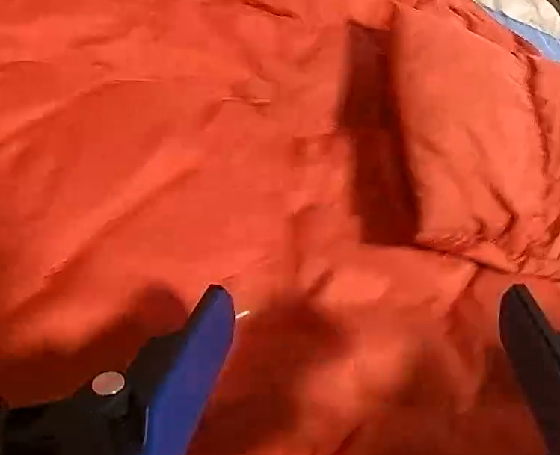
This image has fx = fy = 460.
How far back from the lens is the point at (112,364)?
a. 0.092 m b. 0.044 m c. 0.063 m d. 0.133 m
d.

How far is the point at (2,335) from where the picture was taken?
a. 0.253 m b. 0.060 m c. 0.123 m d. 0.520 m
c.

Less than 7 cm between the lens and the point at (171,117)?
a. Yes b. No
b.

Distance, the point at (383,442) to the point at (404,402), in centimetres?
1.7 cm

